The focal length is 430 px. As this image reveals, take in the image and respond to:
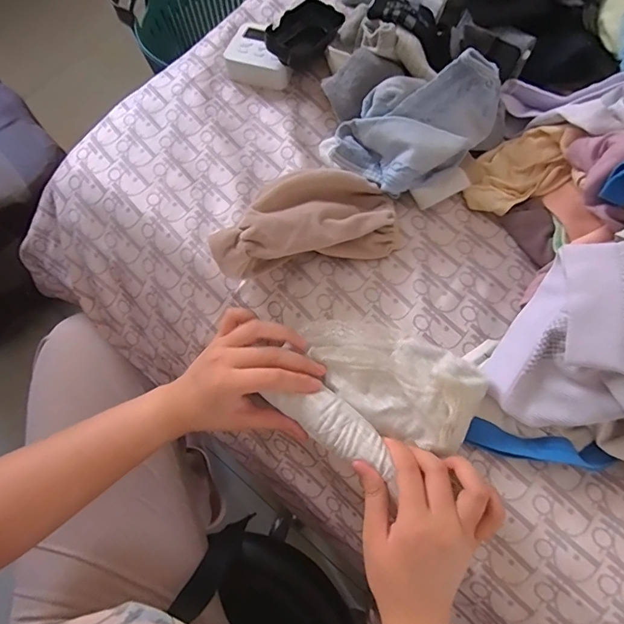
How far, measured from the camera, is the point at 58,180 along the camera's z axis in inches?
18.29

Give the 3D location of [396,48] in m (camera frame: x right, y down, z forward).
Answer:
(0.078, -0.243, 0.397)

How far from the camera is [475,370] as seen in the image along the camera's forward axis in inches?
14.14

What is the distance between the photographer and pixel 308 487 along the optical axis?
43.2 cm

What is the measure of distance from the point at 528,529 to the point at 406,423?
127 millimetres

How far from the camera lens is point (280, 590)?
0.54m

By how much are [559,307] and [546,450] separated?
0.384ft

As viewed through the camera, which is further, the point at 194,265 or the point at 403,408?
the point at 194,265

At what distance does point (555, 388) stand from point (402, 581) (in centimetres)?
19.0

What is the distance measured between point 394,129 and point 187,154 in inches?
8.63

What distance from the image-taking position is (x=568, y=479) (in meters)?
0.36

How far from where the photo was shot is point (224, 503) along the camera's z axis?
802 mm

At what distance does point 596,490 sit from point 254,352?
309mm

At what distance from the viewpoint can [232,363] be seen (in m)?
0.36

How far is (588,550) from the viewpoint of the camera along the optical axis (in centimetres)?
34.5

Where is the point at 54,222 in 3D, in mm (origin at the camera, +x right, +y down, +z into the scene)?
(-293, -102, 488)

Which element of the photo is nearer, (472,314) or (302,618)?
(472,314)

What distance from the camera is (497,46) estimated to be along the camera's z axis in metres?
0.45

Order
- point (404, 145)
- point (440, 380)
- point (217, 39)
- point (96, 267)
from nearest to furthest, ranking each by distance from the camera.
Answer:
point (440, 380), point (404, 145), point (96, 267), point (217, 39)

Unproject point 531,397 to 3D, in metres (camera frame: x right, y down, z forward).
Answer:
(0.177, 0.069, 0.345)

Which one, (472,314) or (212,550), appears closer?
(472,314)

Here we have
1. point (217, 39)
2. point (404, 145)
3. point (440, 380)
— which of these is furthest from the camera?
point (217, 39)

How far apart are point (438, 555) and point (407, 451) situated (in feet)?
0.25
